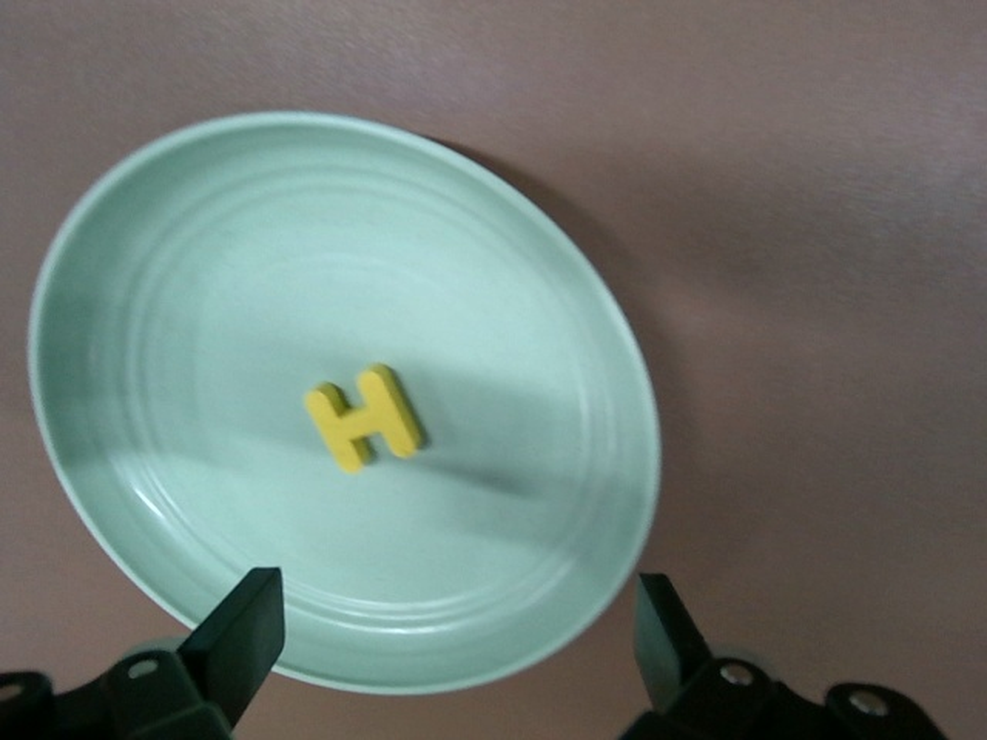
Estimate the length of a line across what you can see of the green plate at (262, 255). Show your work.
Physical size ≈ 19.3 cm
Opposite edges: (51, 251), (639, 550)
Size in pixels = √((639 - 51)² + (550 - 251)²) = 660 px
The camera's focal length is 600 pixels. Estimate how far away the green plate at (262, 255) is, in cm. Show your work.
Depth = focal length × physical size / size in pixels = 600 × 19.3 / 660 = 17.5 cm
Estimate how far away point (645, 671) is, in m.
0.139
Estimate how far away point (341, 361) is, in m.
0.198
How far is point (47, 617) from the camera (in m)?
0.271
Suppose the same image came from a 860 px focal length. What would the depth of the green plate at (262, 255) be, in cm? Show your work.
Depth = focal length × physical size / size in pixels = 860 × 19.3 / 660 = 25.1 cm
